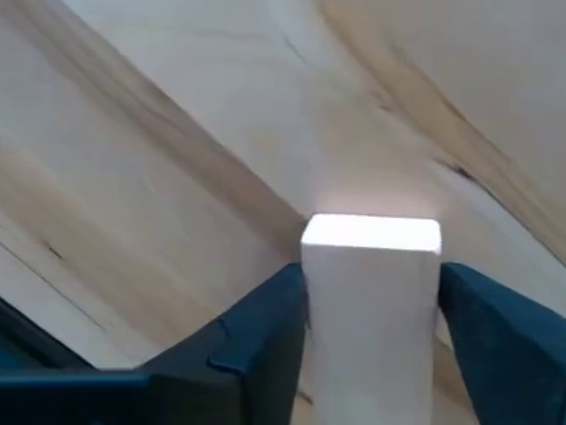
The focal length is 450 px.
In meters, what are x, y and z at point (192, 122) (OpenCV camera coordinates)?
(-0.018, -0.018, 0.092)

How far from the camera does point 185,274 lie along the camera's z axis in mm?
108

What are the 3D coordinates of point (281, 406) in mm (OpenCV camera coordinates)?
(0, 34, 80)

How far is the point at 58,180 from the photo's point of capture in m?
0.105

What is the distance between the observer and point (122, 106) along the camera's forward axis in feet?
0.307

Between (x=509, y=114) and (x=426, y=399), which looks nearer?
(x=509, y=114)

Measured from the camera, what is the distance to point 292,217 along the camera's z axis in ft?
0.312

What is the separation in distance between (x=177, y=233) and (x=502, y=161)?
0.231 ft

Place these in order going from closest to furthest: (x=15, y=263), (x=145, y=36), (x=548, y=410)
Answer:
(x=548, y=410) → (x=145, y=36) → (x=15, y=263)

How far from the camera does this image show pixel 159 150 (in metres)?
0.096

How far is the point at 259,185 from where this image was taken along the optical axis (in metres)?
0.094

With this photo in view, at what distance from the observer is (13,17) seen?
9.1 centimetres

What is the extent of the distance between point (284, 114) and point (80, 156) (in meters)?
0.046

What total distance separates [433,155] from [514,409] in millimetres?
47

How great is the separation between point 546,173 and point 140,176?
8.3 cm

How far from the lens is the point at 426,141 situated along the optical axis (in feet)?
0.268

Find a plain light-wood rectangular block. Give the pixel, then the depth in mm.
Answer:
[367,320], 92 mm

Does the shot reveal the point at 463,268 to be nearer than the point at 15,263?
Yes
